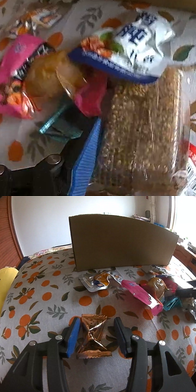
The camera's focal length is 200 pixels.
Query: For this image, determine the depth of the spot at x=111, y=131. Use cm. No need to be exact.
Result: 11
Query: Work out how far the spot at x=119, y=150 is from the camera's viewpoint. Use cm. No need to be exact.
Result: 10
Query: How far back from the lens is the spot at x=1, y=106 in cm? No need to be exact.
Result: 16
